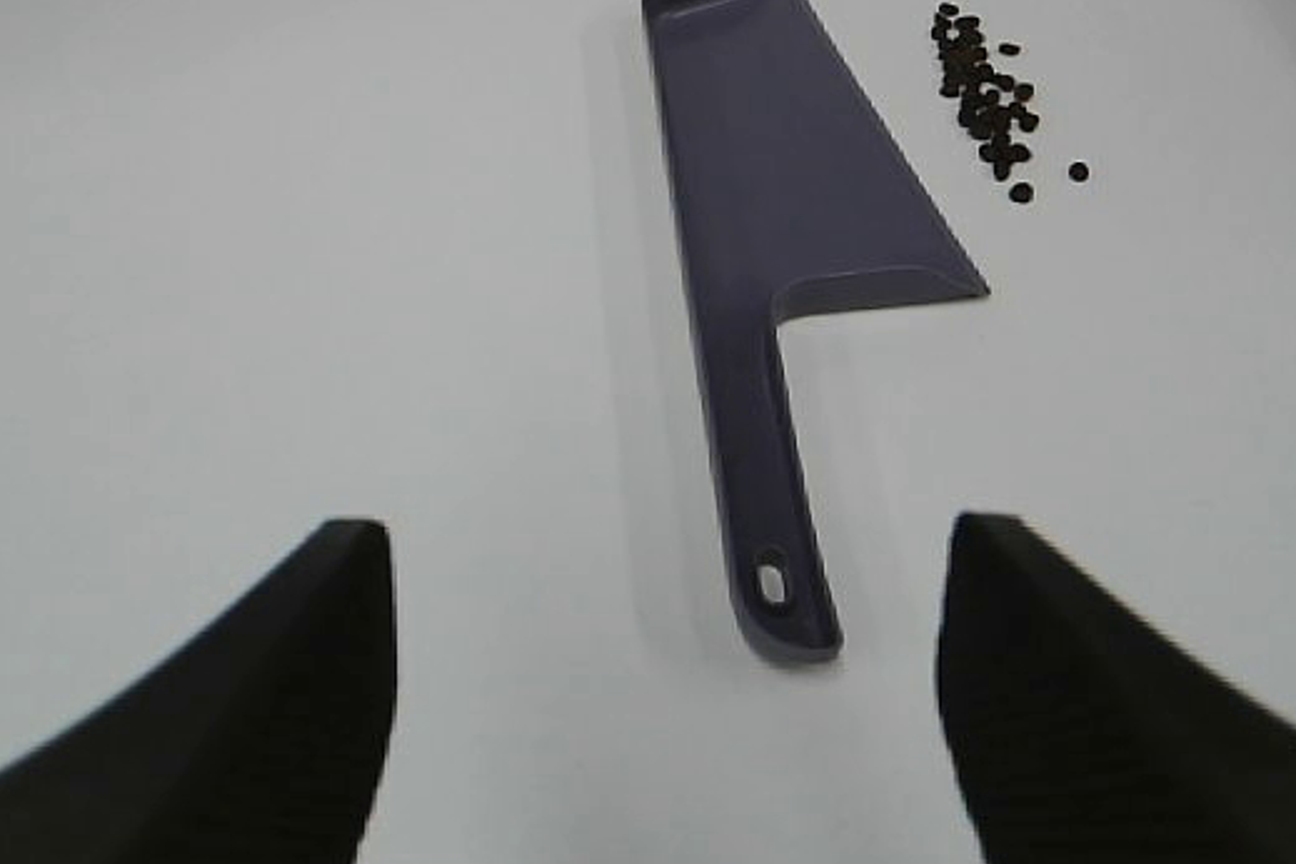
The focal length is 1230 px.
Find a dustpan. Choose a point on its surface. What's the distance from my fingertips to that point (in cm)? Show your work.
Where the fingertips would meet: pixel (663, 604), depth ≈ 12.1 cm
Dustpan: pixel (782, 208), depth ≈ 49.3 cm
Forward = object depth - fingertip depth = 49.3 - 12.1 = 37.2 cm
Right of the fingertips ≈ 4.7 cm
Down from the fingertips ≈ -6.0 cm
Straight-line distance = √(forward² + right² + down²) = √(37.2² + 4.7² + (-6.0)²) = 38.0 cm
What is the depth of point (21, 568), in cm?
40.5
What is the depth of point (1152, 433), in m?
0.43
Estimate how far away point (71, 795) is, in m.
0.07
